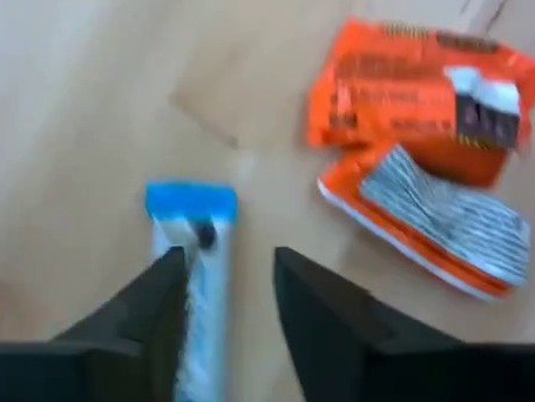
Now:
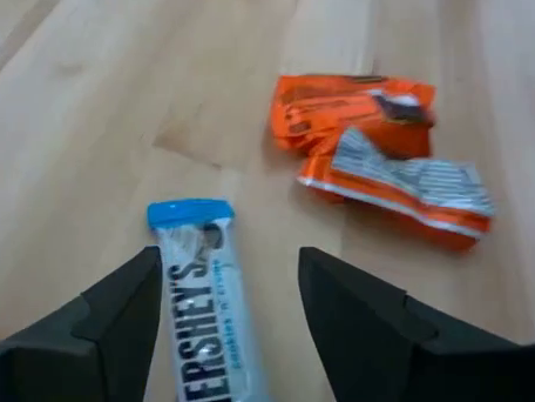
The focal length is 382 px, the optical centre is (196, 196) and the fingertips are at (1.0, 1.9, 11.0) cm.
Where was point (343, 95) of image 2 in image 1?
[417, 80]
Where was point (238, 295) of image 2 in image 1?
[219, 304]
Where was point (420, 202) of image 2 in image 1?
[441, 251]
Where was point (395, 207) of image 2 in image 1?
[408, 253]
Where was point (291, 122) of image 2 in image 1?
[335, 109]
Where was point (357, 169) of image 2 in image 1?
[384, 201]
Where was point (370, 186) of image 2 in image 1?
[390, 222]
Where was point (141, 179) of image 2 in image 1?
[145, 148]
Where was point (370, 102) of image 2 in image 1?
[448, 101]
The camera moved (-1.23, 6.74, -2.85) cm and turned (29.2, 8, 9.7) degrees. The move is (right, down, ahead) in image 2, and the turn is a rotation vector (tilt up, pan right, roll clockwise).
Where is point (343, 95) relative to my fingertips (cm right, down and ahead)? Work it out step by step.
In image 1: (417, 80)
Lens distortion: small
Corrected for the turn = (417, 80) rotated by (-29.2, -8, -9.7) degrees = (339, 252)
Disparity in y = 252 − 95 = 157 px
Pixels from centre = 252 − 196 = 56 px
Depth = (focal length × move down − pixels from centre × move ahead) / disparity = (382 × 6.74 − 56 × (-2.85)) / 157 = (2574.68 − (-159.6)) / 157 = 2734.28 / 157 = 17.4 cm
Right of the camera = (x − centre x) × depth / focal length = (343 − 196) × 17.4 / 382 = 6.7 cm
Down from the camera = (y − centre y) × depth / focal length = (95 − 196) × 17.4 / 382 = -4.6 cm
Offset = (right, down, depth) − fingertips = (6.7, -4.6, 17.4) − (1.0, 1.9, 11.0) = (5.7, -6.5, 6.4) cm
Between the fingers? no
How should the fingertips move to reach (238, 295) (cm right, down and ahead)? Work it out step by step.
In image 1: (219, 304)
Lens distortion: small
Corrected for the turn = (219, 304) rotated by (-29.2, -8, -9.7) degrees = (208, 573)
Disparity in y = 573 − 295 = 278 px
Pixels from centre = 573 − 196 = 377 px
Depth = (focal length × move down − pixels from centre × move ahead) / disparity = (382 × 6.74 − 377 × (-2.85)) / 278 = (2574.68 − (-1074.45)) / 278 = 3649.13 / 278 = 13.1 cm
Right of the camera = (x − centre x) × depth / focal length = (238 − 196) × 13.1 / 382 = 1.4 cm
Down from the camera = (y − centre y) × depth / focal length = (295 − 196) × 13.1 / 382 = 3.4 cm
Offset = (right, down, depth) − fingertips = (1.4, 3.4, 13.1) − (1.0, 1.9, 11.0) = (0.4, 1.5, 2.1) cm
Between the fingers? no
